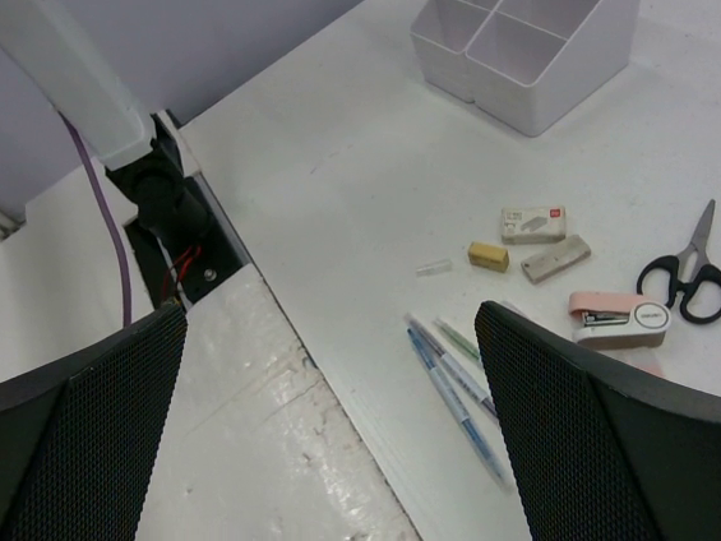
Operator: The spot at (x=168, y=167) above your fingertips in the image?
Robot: Yes.
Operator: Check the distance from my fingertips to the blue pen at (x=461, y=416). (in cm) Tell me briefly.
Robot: Looks like 27.4 centimeters.
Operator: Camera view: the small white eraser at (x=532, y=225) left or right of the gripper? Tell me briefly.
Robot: Right, as far as I can tell.
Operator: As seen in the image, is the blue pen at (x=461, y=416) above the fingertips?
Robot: No.
